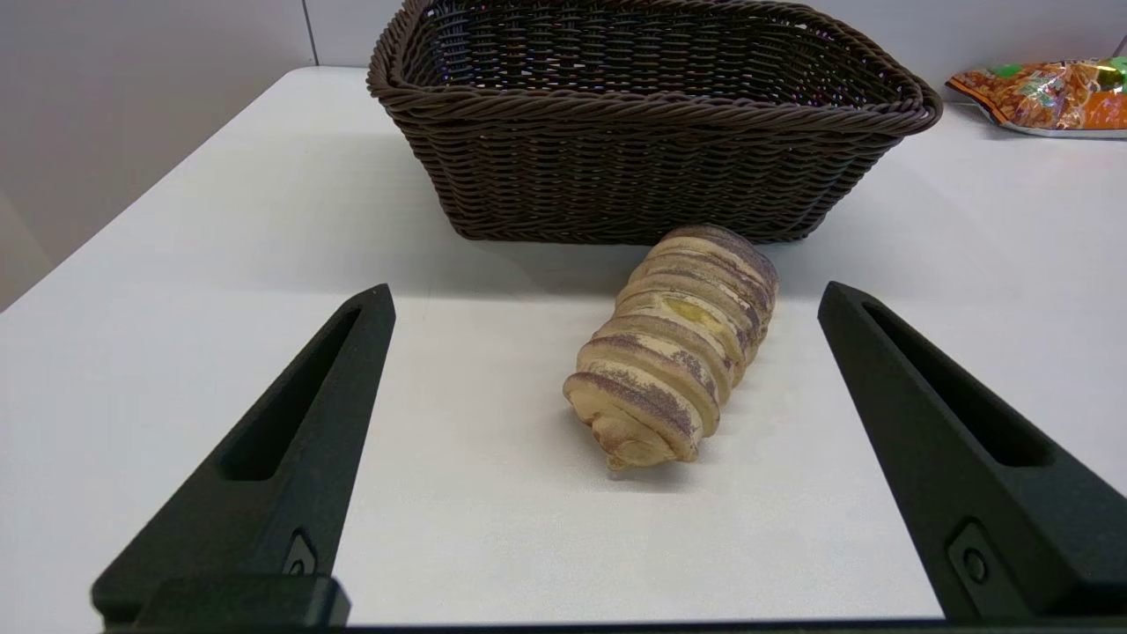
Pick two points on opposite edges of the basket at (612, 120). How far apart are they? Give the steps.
Actual size ~ 26.5 cm
Edge pixels: (395, 121), (935, 121)
Size in pixels = 935 - 395 = 540 px
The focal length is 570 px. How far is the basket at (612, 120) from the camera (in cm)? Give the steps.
Depth = focal length * actual size / size in pixels = 570 * 26.5 / 540 = 28.0 cm
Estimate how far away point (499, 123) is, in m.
0.272
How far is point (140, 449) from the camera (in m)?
0.229
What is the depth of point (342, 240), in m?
0.349
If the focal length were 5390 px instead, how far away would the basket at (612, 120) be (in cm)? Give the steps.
Depth = focal length * actual size / size in pixels = 5390 * 26.5 / 540 = 264.5 cm
